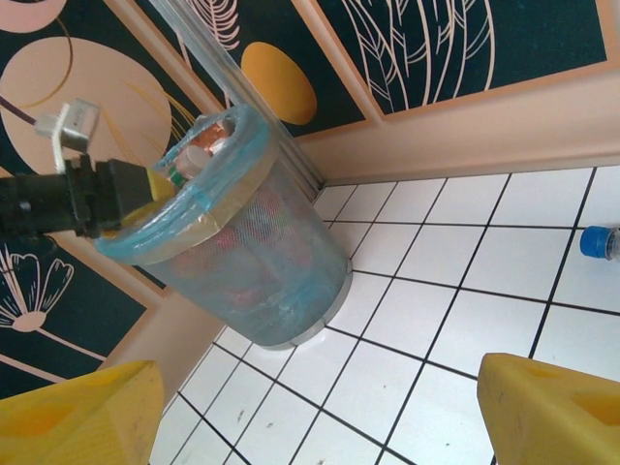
Relative to the blue cap at (599, 240), is the camera's pointing error a leftward one?
Answer: Yes.
Fill the blank with right or left so the sentence is incorrect for the camera view: 'The gripper is not to the ___ of the blue cap at (599, 240).'
Answer: Left.
